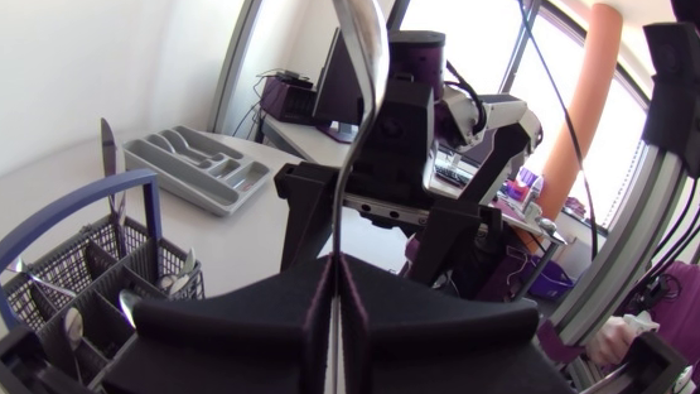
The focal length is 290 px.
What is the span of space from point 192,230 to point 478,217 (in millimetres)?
498

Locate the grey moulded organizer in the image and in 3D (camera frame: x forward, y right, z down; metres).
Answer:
(196, 166), at (0.641, -0.385, -0.075)

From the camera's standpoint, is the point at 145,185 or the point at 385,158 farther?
the point at 145,185

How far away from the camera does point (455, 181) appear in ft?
5.306

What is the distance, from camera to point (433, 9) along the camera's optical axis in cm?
195.5

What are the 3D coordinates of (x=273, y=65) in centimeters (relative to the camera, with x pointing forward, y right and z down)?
(181.2, -53.6, -92.7)

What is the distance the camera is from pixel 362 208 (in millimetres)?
198

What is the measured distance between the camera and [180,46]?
0.829 meters

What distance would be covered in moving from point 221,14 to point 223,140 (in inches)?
23.91

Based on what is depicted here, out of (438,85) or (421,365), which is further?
(438,85)

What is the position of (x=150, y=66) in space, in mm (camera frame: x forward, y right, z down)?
(724, -673, -439)

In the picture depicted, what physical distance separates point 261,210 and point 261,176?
0.162 meters

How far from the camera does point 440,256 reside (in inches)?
6.12

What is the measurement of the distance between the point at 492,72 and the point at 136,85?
2517 millimetres

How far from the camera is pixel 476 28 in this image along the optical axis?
1.969 m

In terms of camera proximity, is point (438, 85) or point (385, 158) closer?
point (385, 158)

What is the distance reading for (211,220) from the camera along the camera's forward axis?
53.5 centimetres

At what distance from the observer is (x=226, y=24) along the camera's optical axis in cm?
104.2
